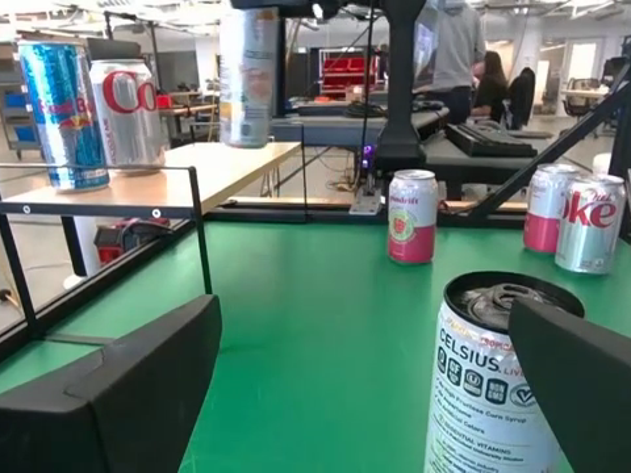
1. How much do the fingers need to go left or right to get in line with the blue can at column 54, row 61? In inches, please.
Close to 9.7 inches left.
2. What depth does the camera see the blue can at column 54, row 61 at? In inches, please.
That's 14.2 inches.
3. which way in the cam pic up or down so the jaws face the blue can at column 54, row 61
Nudge it up.
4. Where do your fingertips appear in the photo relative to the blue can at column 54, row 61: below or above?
The fingertips appear below the blue can at column 54, row 61 in the photo.
